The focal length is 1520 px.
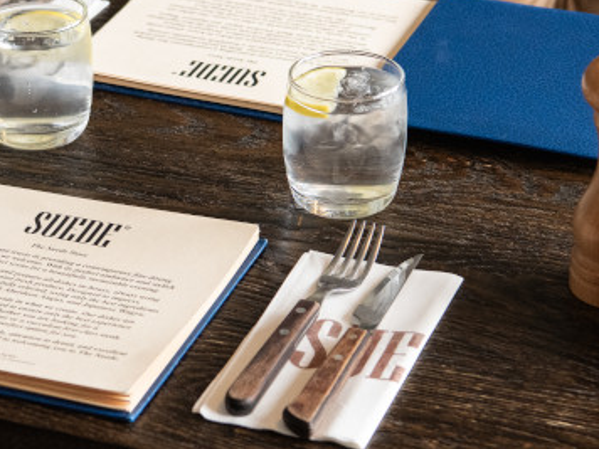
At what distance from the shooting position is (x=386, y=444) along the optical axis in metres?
0.77

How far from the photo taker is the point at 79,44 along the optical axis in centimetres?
103

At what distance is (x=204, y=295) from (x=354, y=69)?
21 centimetres

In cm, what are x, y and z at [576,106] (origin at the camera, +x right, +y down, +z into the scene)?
(19, -8, 108)

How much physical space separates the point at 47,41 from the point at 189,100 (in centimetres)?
14

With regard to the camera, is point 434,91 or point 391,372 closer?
point 391,372

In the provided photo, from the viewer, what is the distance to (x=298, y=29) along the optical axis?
1.20 metres

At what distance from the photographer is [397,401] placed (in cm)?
81

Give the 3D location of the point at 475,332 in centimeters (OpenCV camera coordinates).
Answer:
(10, 6, 87)

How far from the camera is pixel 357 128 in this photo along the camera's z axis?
37.2 inches

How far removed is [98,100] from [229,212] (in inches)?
7.7

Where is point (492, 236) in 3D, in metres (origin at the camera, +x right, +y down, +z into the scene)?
(0.12, 0.01, 0.96)

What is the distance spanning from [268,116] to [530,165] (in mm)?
190

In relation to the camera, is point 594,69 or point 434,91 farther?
point 434,91

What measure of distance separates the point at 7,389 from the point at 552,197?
39 centimetres

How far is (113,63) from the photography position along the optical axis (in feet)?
3.76

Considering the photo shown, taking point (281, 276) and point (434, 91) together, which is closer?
point (281, 276)

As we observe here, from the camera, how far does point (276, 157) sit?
1045 mm

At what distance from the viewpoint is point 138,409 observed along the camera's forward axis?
793 mm

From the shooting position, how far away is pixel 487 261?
935 millimetres

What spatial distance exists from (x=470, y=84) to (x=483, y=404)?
37cm
